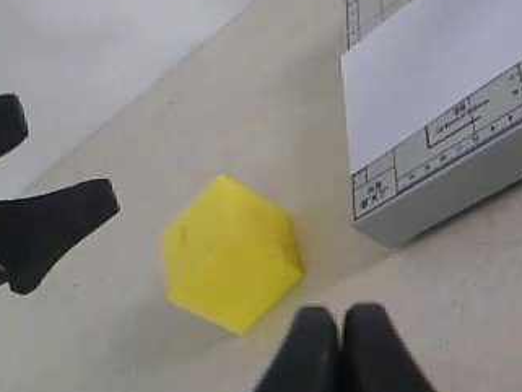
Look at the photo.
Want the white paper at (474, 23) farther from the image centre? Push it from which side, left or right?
left

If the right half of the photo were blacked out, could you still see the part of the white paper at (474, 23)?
no

